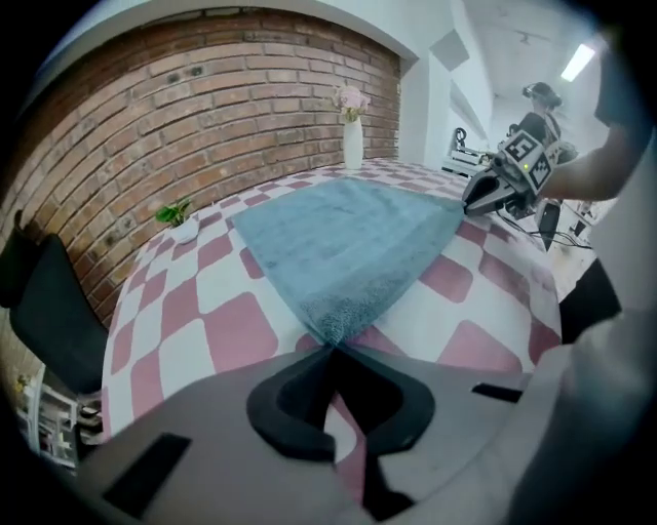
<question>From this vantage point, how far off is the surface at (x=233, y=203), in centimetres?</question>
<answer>39.6 centimeters</answer>
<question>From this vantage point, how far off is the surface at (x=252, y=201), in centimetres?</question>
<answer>38.2 centimeters</answer>
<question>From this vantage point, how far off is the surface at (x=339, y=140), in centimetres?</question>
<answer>60.7 centimeters</answer>
